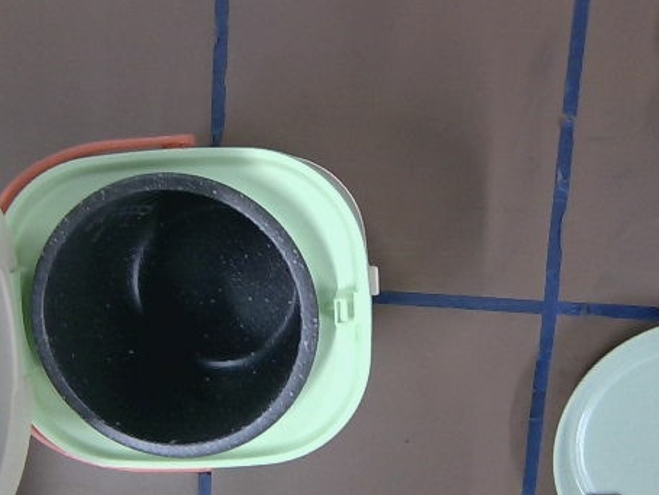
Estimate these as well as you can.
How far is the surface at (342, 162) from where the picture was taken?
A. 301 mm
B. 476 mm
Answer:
B
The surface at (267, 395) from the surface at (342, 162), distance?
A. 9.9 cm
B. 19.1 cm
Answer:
B
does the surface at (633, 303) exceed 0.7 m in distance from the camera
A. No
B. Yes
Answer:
A
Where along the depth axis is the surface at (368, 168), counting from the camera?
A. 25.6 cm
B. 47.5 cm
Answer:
B
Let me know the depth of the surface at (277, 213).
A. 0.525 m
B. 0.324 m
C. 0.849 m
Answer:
B
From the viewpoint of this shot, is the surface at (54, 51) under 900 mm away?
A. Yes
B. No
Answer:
A
